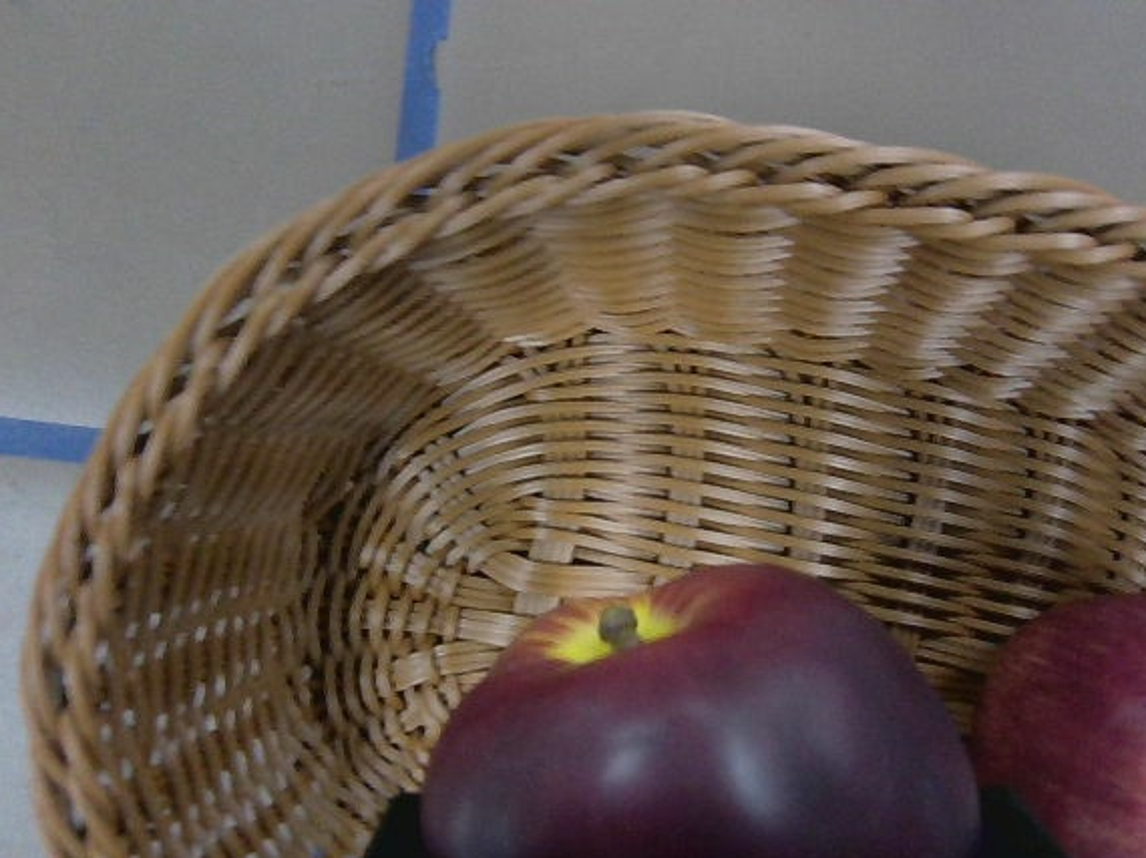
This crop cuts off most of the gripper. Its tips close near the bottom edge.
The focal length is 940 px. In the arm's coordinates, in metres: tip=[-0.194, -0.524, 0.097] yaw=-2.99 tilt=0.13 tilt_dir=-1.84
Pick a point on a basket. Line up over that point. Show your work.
Basket: at (576, 356)
Going straight down, the gripper lands at: (696, 818)
Error right in the image ≈ -0.019 m
Error up in the image ≈ 0.090 m
Image right, in the arm's axes = (cos(yaw), sin(yaw)) = (cos(-2.99), sin(-2.99)) = (-0.989, -0.151)
Image up, in the arm's axes = (-sin(yaw), cos(yaw)) = (0.151, -0.989)
Move = error right × image right + error up × image up = -0.019 × (-0.989, -0.151) + 0.090 × (0.151, -0.989) = (0.032, -0.086) m
New position = tip + move = (-0.194, -0.524) + (0.032, -0.086) = (-0.162, -0.610) m
Distance to move = √(0.032² + (-0.086)²) = 0.092 m
Lined up before the move (within 0.02 m)? 0.092 ≥ 0.02, so no
